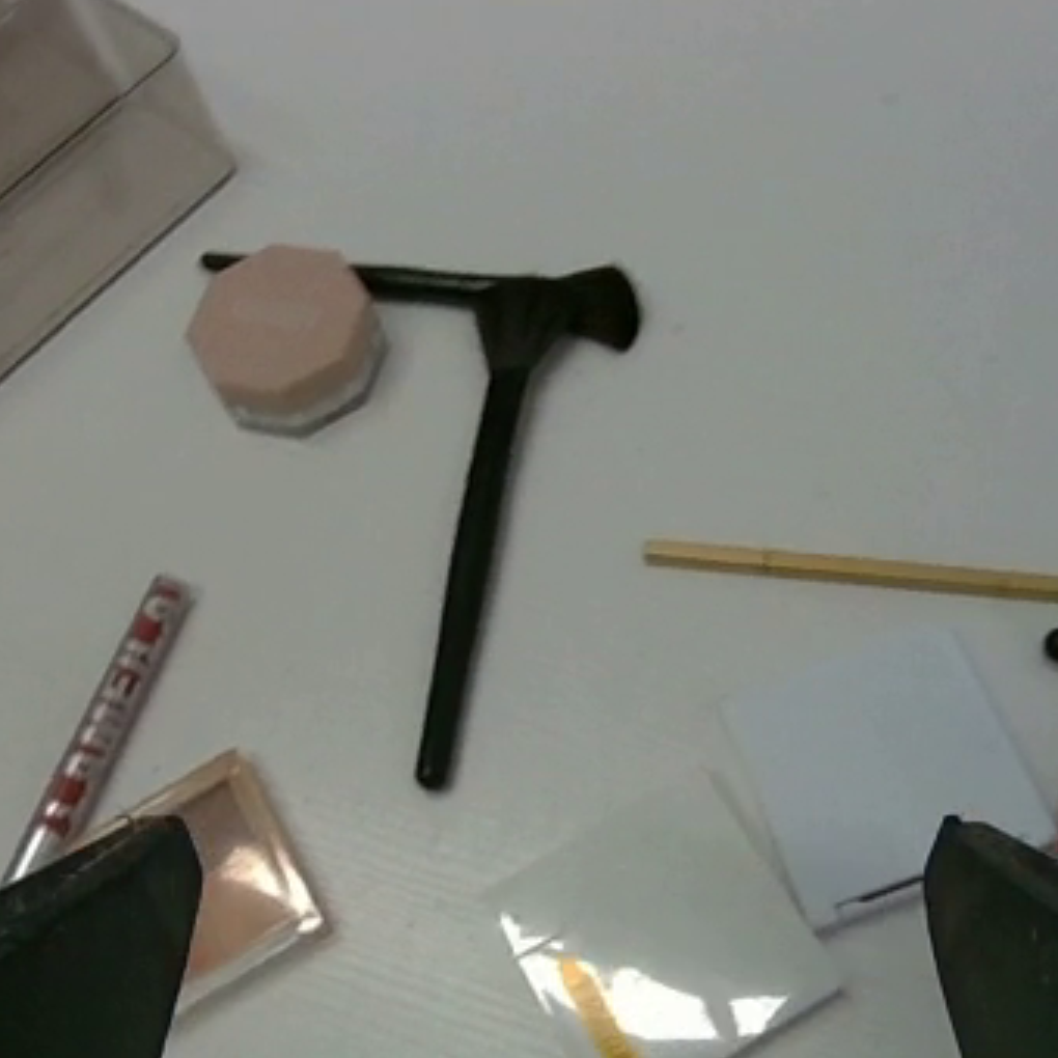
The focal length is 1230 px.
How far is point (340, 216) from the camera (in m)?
0.486
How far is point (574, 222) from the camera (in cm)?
46.7
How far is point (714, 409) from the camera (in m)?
0.424
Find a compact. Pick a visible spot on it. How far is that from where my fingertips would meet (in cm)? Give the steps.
Where the fingertips would meet: pixel (553, 845), depth ≈ 14.9 cm
Compact: pixel (284, 337), depth ≈ 42.9 cm
Forward = object depth − fingertip depth = 42.9 − 14.9 = 28.0 cm
Right of the fingertips ≈ -9.4 cm
Down from the fingertips ≈ -13.8 cm
Total distance = √(forward² + right² + down²) = √(28.0² + (-9.4)² + (-13.8)²) = 32.6 cm
